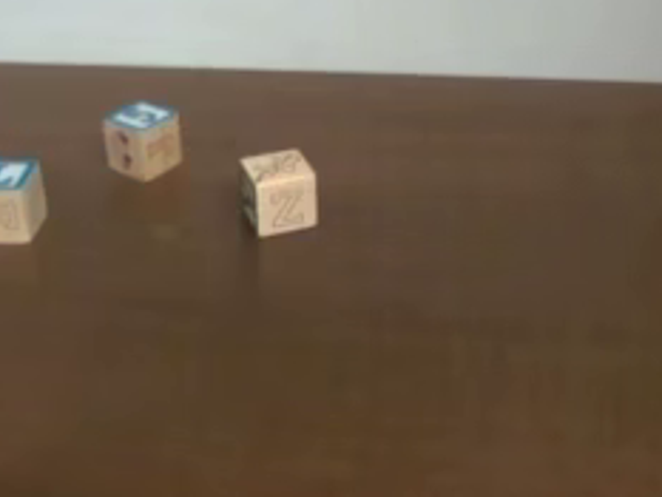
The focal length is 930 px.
Q1. What depth does the camera see the spot at (393, 55) at (centimetres)? Answer in a sentence.
A1. Judging by eye, the spot at (393, 55) is 61.4 cm from the camera.

Q2. Would the spot at (424, 470) be more than 20 cm from the camera in this shot? (yes/no)
A2. yes

Q3. Give the depth of the spot at (282, 487) relative to the camera. (Unit: centimetres) Answer in a sentence.
A3. Measured from the camera, the spot at (282, 487) is 32.3 cm away.

Q4. Find the depth of the spot at (370, 1). (Unit: centimetres) Answer in a sentence.
A4. In camera coordinates, the spot at (370, 1) has a depth of 59.5 cm.

